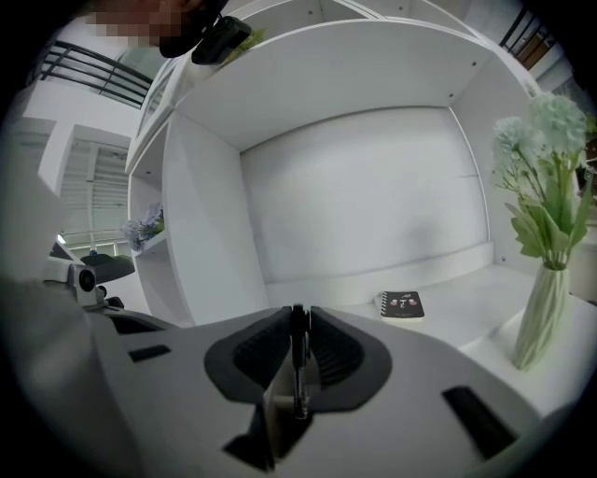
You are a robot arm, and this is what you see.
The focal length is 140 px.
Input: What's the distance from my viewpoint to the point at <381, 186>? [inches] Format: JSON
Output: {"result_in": 12.2}
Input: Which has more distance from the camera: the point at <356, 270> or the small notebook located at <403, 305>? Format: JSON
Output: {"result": "point at <356, 270>"}
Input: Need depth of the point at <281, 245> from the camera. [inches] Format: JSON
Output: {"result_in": 15.4}
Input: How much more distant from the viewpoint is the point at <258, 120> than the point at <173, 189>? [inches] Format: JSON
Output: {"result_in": 4.1}
